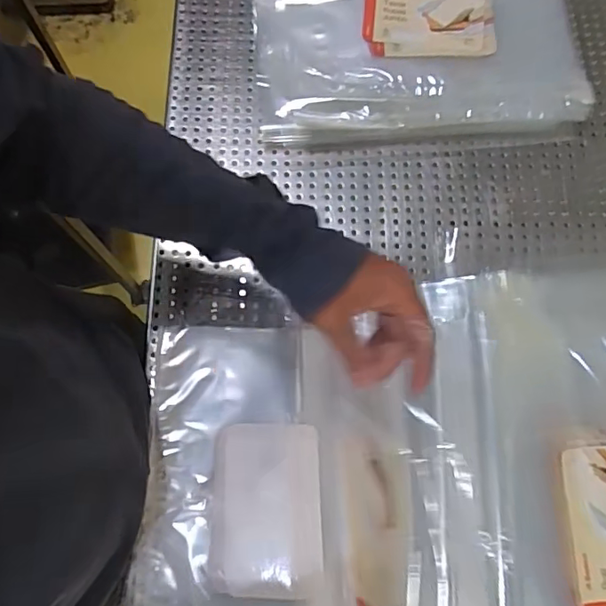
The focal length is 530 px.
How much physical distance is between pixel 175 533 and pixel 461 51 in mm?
548

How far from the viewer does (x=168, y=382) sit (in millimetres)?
495

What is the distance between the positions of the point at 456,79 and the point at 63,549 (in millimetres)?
530

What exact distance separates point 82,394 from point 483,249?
0.405 metres

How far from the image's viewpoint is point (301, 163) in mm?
562

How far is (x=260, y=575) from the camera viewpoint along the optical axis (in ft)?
1.515

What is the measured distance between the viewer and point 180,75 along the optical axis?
0.585 meters

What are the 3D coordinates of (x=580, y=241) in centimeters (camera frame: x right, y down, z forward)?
(27.9, -6.4, 55.7)

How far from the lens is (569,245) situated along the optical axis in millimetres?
557

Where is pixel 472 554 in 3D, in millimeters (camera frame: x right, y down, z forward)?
(130, 194, 437)

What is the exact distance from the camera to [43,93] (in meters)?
0.315

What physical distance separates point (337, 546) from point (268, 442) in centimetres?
10.1

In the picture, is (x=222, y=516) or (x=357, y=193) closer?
(x=222, y=516)

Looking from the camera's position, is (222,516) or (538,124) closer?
(222,516)

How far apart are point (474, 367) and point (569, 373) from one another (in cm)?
9.5

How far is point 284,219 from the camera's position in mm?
363

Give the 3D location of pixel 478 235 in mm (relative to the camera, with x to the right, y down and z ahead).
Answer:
(178, -71, 557)

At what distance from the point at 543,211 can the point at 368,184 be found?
18.2cm

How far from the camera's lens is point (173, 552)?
467 mm

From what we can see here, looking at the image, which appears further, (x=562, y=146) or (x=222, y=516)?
(x=562, y=146)

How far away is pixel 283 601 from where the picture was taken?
457mm
